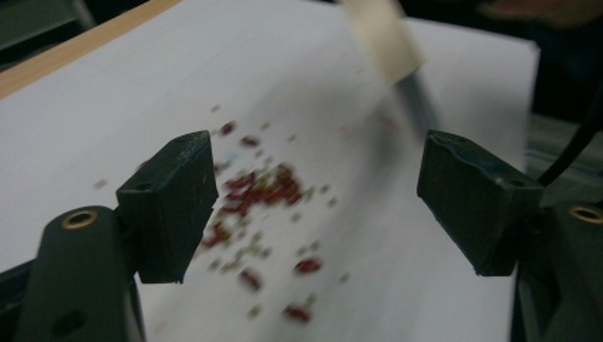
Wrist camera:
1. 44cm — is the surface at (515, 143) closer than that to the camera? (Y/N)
Y
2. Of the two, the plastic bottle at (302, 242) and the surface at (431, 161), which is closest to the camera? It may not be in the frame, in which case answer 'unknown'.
unknown
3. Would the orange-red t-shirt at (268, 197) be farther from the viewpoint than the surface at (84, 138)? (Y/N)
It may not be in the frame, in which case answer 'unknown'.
unknown
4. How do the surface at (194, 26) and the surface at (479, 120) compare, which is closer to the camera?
the surface at (479, 120)
